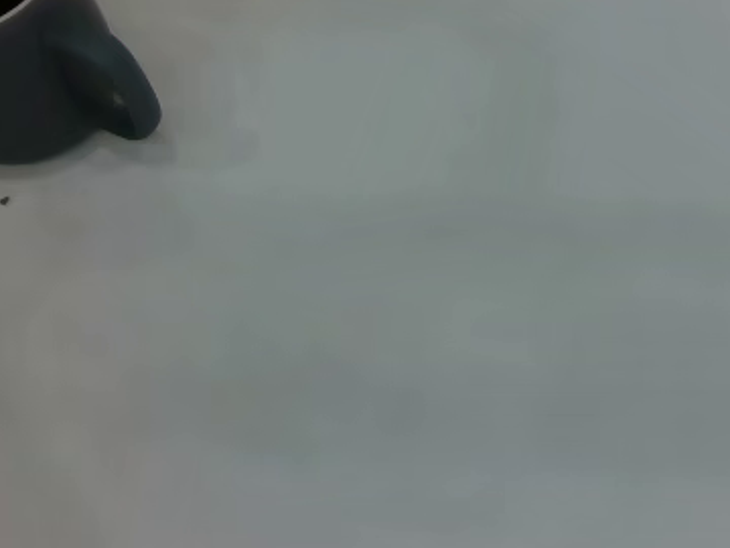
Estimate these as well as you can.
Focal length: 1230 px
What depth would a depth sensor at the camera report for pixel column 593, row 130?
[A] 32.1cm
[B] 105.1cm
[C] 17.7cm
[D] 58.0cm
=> [D] 58.0cm
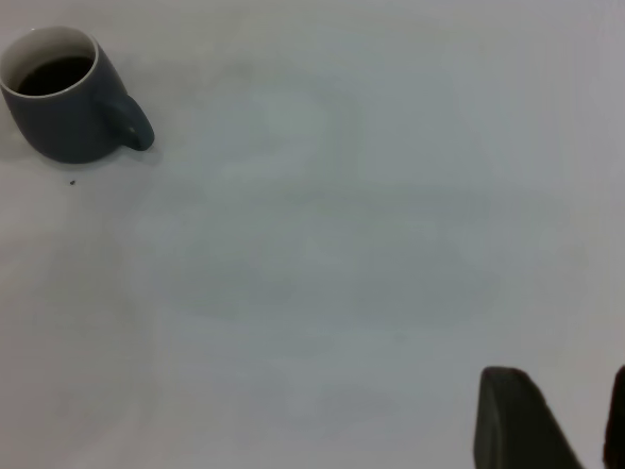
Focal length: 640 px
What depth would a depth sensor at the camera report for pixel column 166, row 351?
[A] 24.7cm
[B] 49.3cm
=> [B] 49.3cm
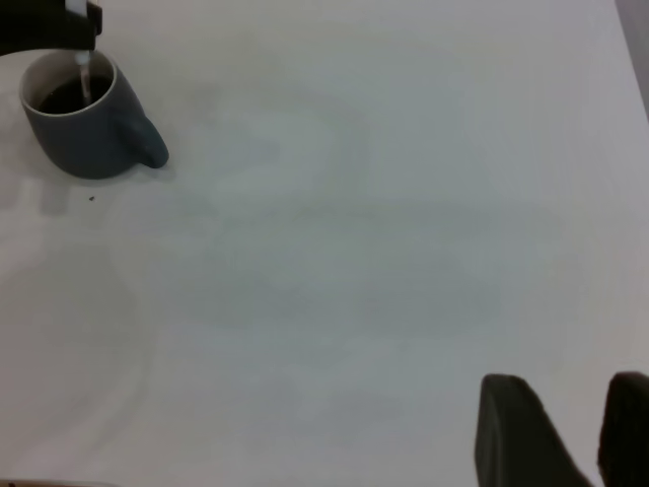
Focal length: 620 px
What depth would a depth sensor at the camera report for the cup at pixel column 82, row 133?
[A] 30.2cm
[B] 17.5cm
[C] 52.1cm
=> [C] 52.1cm
